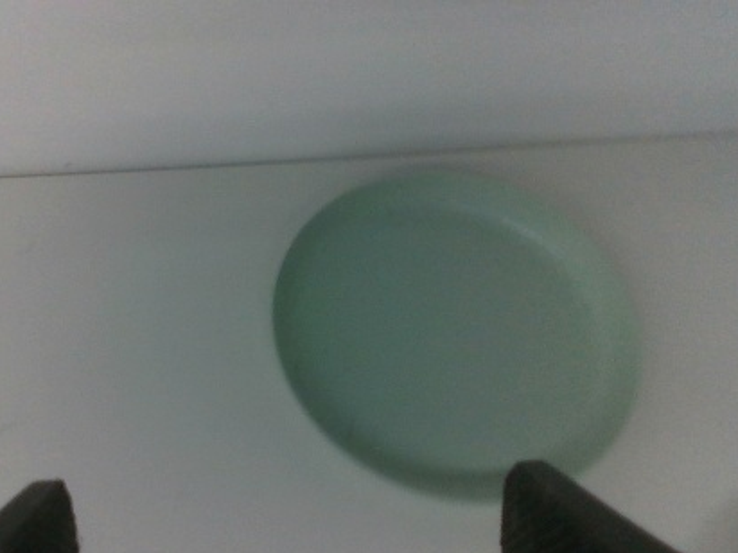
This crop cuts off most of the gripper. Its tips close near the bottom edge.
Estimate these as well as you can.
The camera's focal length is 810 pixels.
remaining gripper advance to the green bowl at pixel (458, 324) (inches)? 12.1 in
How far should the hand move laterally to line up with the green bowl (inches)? 3.9 in to the right
